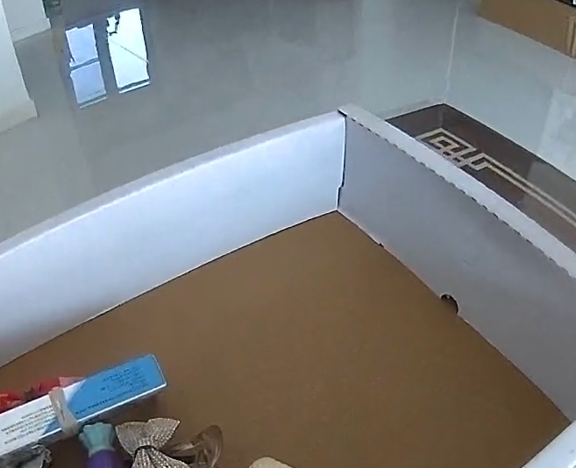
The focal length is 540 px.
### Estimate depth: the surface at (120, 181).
about 1528 mm

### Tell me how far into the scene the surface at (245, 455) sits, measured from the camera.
about 302 mm

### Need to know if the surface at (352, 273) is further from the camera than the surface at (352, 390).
yes

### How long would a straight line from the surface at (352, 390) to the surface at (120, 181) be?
about 1329 mm

